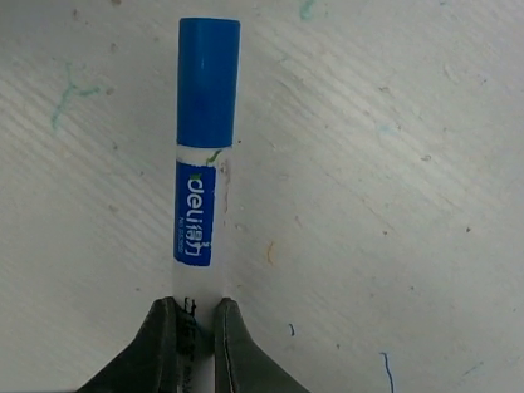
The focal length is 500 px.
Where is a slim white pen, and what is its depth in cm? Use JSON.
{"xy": [209, 40], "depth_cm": 11.8}
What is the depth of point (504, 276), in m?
0.187
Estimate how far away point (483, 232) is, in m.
0.185
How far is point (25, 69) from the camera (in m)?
0.184
